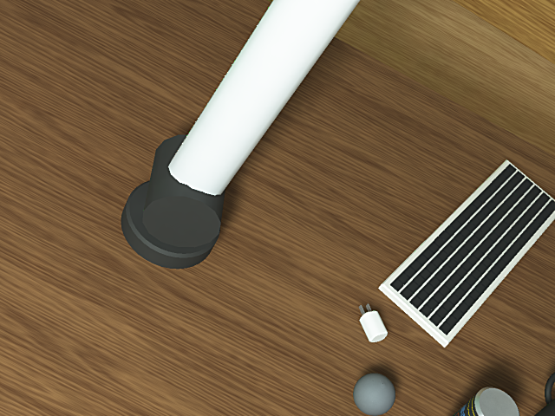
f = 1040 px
Input: In the actual world, the ball at column 374, row 394 is how far from the keyboard at column 471, row 253, in meters?
Output: 0.38
Input: Range to pixel column 134, row 213, in meters?
Output: 1.43
Input: Let me know the depth of the ball at column 374, row 394. Use meters.
Output: 1.37
Input: Identify whichever of pixel column 475, row 406 and pixel column 536, row 224 lies farther from the camera.
Output: pixel column 536, row 224
Input: From this vantage point, how far off is the keyboard at column 471, row 253, in meters?
Output: 1.66
Input: What's the length of the vector from pixel column 368, row 413 to the plug at column 372, row 325, in meters?
Output: 0.14
Input: Estimate the camera's range to pixel column 368, row 413. Use meters.
Output: 1.39
Input: Does the gap between the lens and the plug at column 372, row 325 exceed 2.3 meters? Reply YES or NO.
Output: NO
